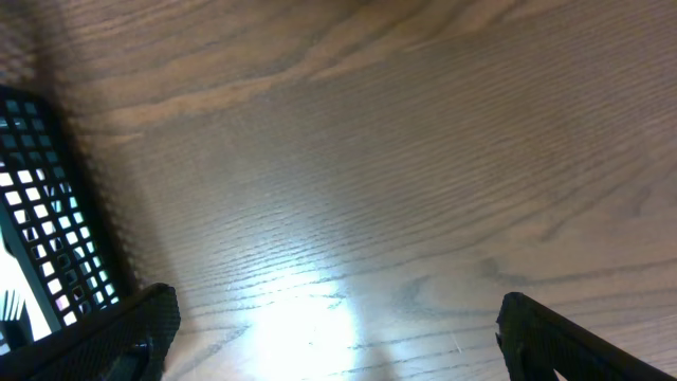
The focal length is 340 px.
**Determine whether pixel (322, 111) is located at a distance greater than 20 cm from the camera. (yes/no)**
Yes.

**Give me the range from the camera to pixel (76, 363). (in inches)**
2.4 in.

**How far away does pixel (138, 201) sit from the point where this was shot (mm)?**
282 mm.

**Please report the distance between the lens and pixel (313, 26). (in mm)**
258 mm.

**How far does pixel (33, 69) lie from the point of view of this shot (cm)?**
26.5 cm.

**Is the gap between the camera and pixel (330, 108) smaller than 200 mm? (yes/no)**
No.

